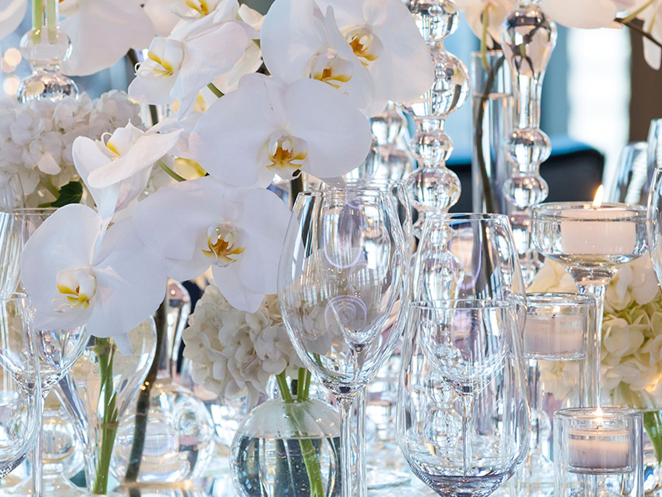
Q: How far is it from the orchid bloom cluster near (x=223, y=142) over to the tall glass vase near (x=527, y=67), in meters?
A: 0.415 m
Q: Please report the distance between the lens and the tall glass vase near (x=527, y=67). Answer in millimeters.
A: 1560 mm
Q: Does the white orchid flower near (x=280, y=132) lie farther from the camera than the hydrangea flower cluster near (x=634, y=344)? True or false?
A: False
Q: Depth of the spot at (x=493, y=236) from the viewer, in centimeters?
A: 130.1 cm
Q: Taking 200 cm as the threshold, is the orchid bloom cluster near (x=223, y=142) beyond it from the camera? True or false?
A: False
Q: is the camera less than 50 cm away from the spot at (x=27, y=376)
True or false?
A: False
